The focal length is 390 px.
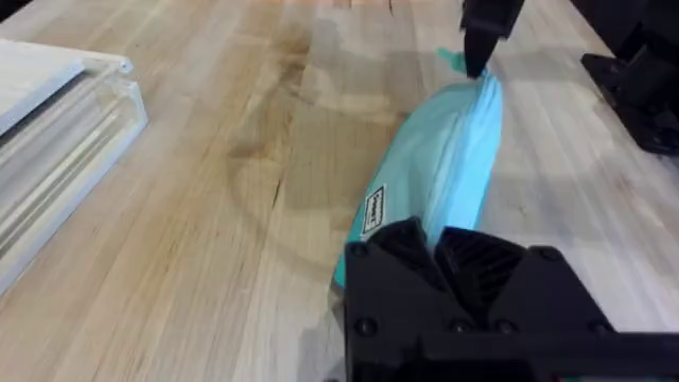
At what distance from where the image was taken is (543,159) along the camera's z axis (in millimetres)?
374

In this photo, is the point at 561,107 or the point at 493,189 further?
the point at 561,107

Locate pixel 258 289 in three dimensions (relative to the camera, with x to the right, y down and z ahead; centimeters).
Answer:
(-5.2, 6.2, 25.6)

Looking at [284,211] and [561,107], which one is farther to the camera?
[561,107]

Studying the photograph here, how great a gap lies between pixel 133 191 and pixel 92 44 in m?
0.216

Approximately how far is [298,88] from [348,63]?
78 millimetres

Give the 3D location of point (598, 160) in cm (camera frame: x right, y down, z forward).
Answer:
(26.1, -3.4, 38.4)

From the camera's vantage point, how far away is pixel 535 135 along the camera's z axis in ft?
1.298

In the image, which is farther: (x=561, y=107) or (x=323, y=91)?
(x=561, y=107)

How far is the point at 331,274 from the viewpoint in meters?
0.269

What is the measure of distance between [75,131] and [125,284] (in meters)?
0.126

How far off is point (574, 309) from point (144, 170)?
0.300 m

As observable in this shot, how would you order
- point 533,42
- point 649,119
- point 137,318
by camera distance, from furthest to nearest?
point 533,42 > point 649,119 > point 137,318

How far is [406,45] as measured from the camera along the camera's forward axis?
47.8 centimetres

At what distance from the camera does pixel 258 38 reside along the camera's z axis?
44.9cm

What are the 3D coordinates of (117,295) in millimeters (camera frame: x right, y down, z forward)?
(-137, 63, 242)

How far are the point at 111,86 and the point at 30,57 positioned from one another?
5.6cm

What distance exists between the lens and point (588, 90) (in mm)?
461

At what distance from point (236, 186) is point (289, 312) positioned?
0.113m

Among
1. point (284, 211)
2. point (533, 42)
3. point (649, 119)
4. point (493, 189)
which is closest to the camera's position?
point (284, 211)

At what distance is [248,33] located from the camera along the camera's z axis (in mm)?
455

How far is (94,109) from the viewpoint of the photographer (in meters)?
0.299

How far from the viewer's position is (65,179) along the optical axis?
0.895 ft
